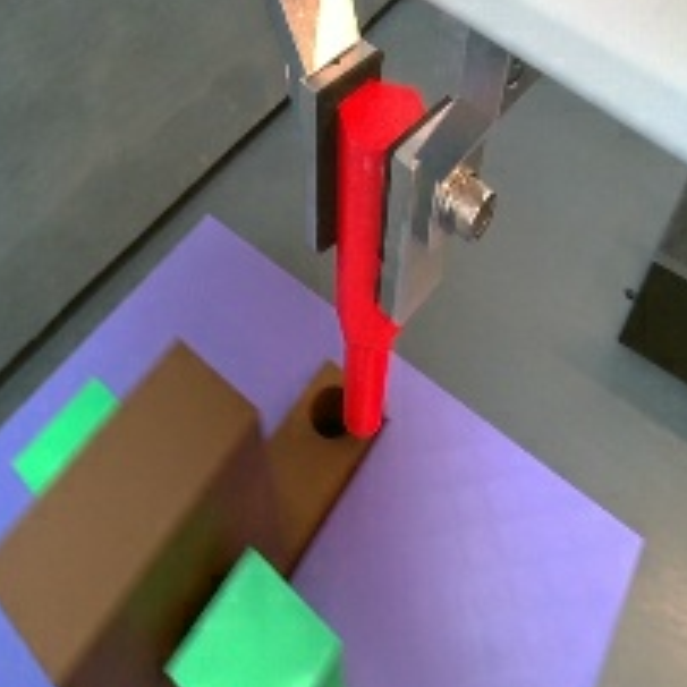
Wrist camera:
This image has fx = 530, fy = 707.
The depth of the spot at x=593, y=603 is 18 cm.
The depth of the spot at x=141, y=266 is 35 cm.
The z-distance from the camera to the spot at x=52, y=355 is 31 cm.
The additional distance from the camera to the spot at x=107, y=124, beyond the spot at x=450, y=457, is 12 cm.
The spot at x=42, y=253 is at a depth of 31 cm.
